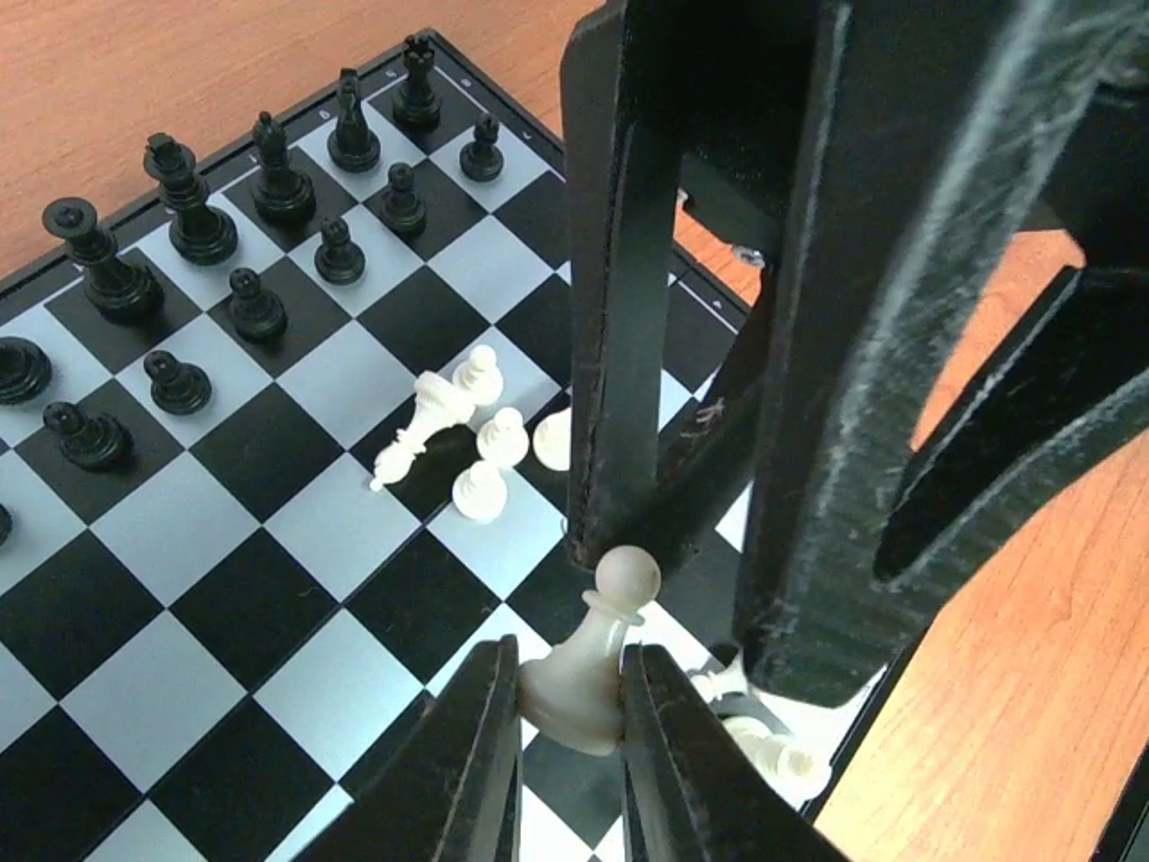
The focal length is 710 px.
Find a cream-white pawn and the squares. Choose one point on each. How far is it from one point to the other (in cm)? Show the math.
Cream-white pawn: at (584, 670), depth ≈ 8.5 cm
Squares: at (182, 521), depth ≈ 19.4 cm
Gap in the image plane ≈ 10.9 cm
Depth gap = 19.4 - 8.5 = 10.9 cm
Straight-line distance = √(gap in the image plane² + depth gap²) = √(10.9² + 10.9²) = 15.4 cm
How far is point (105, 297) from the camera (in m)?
0.20
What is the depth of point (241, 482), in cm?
20.1
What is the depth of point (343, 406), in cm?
21.4
